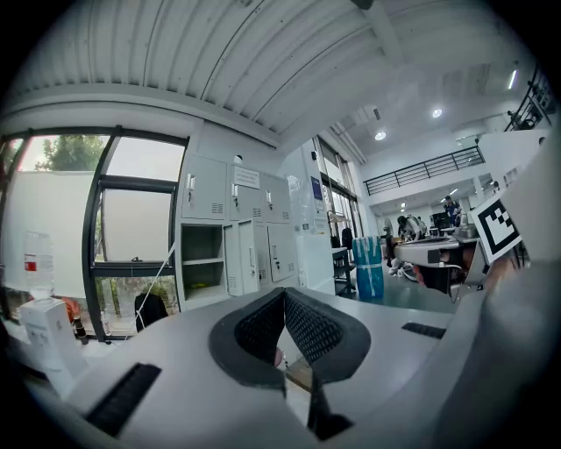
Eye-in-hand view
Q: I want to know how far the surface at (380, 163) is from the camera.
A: 5.14 metres
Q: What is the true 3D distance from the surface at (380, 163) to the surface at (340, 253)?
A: 6.12 metres
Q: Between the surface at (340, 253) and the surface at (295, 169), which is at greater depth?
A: the surface at (295, 169)
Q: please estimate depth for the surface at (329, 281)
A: 1.29 metres
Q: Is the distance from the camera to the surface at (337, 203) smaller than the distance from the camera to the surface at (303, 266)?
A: no
